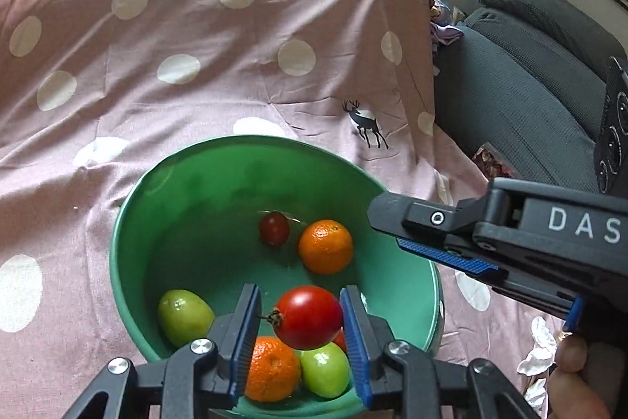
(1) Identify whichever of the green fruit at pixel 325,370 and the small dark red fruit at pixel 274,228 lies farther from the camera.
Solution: The small dark red fruit.
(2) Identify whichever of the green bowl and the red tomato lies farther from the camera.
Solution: The green bowl.
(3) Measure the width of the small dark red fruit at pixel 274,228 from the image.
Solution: About 0.026 m.
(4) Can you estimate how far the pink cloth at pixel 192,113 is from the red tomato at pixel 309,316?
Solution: About 0.326 m.
